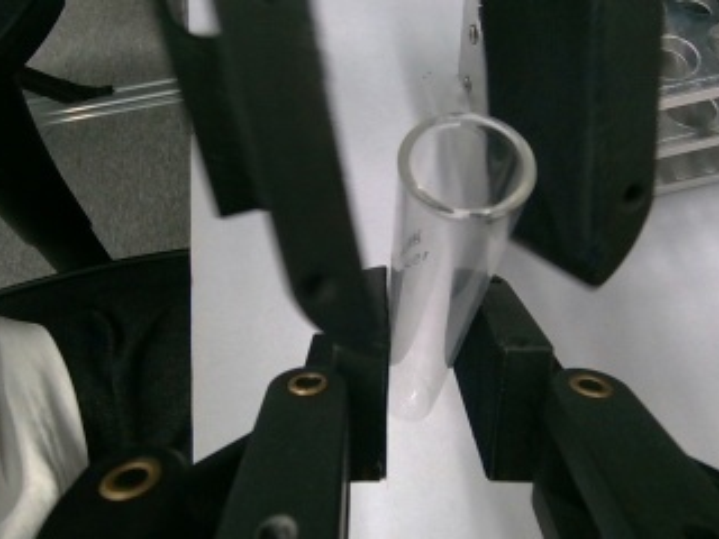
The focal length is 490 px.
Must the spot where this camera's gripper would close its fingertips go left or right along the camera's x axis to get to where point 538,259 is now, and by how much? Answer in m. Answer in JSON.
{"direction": "right", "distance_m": 0.066}

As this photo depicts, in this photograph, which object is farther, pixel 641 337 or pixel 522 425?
pixel 641 337

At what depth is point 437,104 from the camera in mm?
254

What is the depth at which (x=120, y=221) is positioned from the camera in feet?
3.544

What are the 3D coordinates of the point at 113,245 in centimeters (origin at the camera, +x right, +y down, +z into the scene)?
(-52.4, -5.0, 105.2)

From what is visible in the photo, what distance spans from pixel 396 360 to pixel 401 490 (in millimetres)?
109

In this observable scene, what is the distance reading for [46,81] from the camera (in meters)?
1.184

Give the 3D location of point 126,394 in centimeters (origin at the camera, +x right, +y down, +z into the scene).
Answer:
(-14.6, 7.9, 31.0)

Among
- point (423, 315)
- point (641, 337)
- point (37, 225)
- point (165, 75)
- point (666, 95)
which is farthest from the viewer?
point (165, 75)

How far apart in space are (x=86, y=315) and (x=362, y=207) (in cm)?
23.9

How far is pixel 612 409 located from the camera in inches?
2.43

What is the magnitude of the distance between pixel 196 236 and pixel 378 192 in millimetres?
89

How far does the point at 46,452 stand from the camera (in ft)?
0.908

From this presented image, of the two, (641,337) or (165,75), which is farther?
(165,75)

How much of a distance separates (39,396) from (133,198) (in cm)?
89.5

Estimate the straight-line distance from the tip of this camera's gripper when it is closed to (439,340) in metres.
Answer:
0.034

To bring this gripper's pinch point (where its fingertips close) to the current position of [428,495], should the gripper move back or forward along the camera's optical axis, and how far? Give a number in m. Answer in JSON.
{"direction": "forward", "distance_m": 0.064}

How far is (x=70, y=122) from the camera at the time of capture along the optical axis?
122.2cm

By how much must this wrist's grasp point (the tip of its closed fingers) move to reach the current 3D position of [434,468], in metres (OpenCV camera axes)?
(0.016, 0.067, 0.067)

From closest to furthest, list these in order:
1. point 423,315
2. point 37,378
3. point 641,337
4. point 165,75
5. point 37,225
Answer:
point 423,315 → point 641,337 → point 37,378 → point 37,225 → point 165,75

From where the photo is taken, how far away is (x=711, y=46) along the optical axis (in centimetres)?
15.8

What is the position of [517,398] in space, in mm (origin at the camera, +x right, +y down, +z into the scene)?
(24, 19, 72)

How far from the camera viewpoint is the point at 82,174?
1150 millimetres

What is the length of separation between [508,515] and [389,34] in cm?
25.0

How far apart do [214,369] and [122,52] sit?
4.611ft

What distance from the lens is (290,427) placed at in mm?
61

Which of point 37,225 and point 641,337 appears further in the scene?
point 37,225
